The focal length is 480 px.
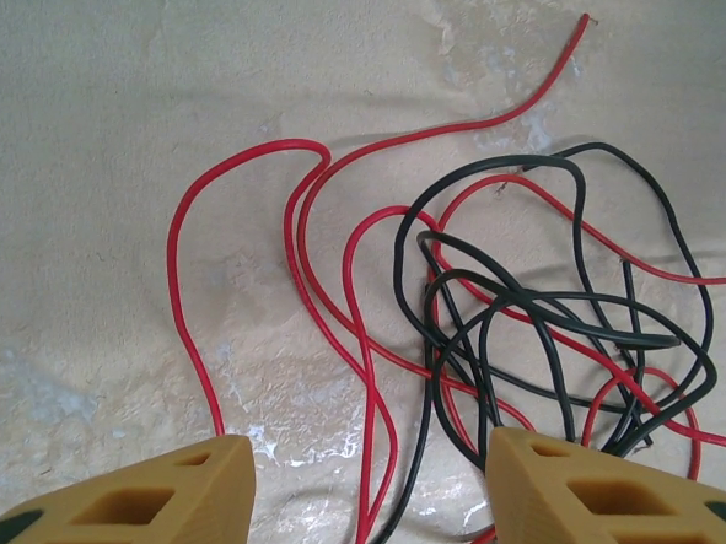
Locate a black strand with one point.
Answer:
[410, 479]

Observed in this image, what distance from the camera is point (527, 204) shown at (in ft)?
0.725

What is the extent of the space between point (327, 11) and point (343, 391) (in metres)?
0.154

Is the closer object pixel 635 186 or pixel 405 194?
pixel 405 194

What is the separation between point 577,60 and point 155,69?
0.634 ft

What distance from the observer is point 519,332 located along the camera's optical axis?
0.709ft

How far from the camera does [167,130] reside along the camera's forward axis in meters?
0.175

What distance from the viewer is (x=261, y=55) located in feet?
0.614

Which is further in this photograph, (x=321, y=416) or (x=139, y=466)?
(x=321, y=416)

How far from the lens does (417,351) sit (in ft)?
0.658

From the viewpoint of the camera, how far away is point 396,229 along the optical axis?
0.658 feet

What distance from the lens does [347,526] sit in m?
0.188

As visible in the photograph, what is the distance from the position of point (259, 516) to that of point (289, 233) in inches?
4.22

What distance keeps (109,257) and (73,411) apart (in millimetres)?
54

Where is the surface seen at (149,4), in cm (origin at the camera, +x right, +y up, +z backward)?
(-7.9, 9.9, -17.6)

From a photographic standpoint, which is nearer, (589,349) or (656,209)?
(589,349)

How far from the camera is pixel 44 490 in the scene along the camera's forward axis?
158 mm

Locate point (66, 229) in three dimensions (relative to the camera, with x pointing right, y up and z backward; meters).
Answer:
(-0.102, 0.015, -0.164)
